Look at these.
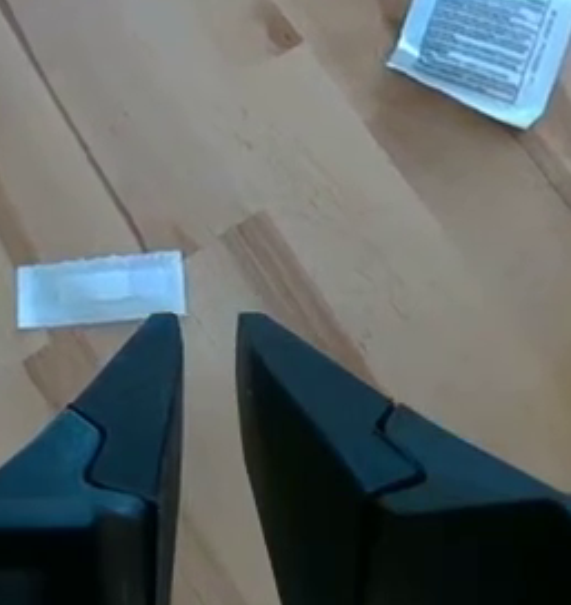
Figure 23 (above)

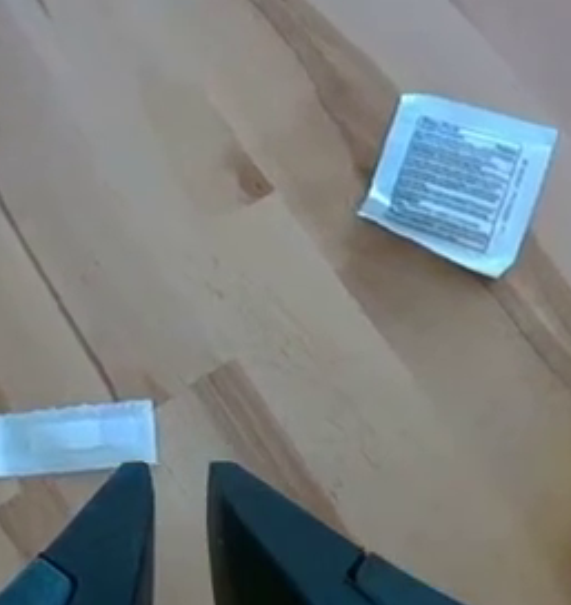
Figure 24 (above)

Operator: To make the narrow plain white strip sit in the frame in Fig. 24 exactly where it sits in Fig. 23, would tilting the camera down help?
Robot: Yes.
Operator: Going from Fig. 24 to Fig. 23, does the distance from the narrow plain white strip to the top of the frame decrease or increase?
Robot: Decrease.
